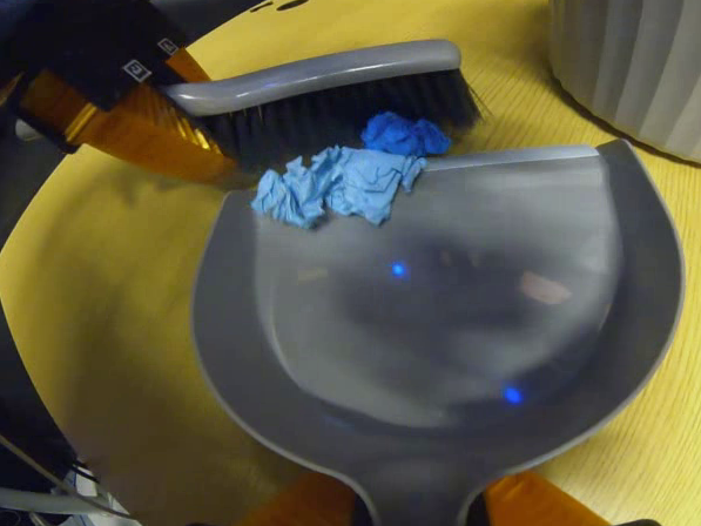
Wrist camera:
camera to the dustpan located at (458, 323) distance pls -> Its depth is about 15.1 cm.
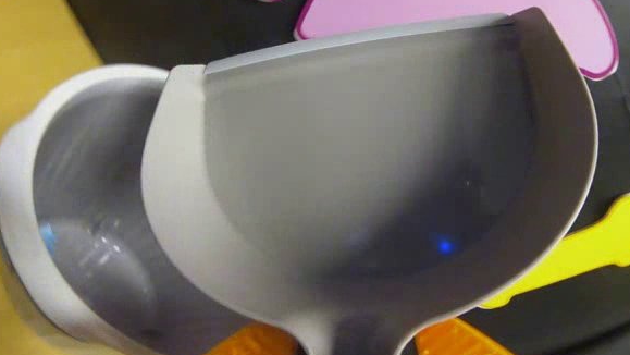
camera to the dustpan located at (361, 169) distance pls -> Its depth is about 15.8 cm.
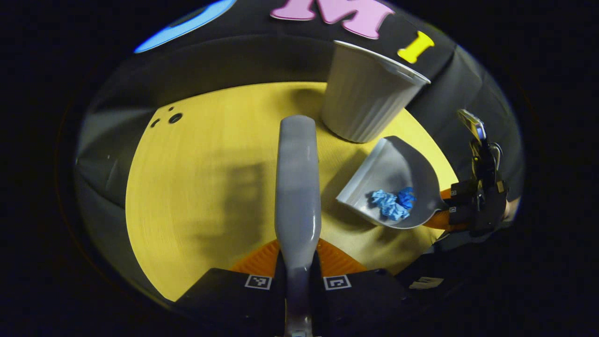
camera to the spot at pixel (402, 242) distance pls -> Its depth is about 20.5 cm.
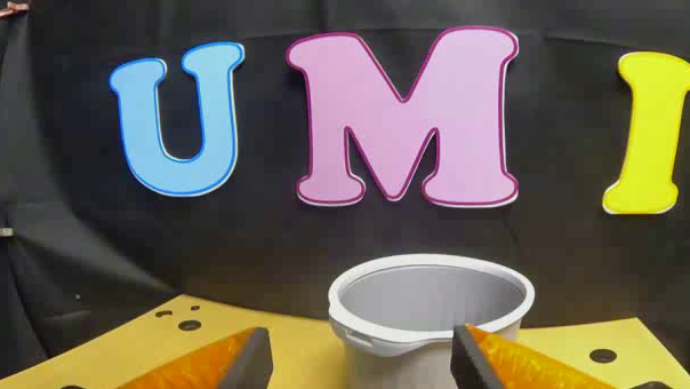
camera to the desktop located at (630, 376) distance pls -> Its depth is about 35.0 cm.
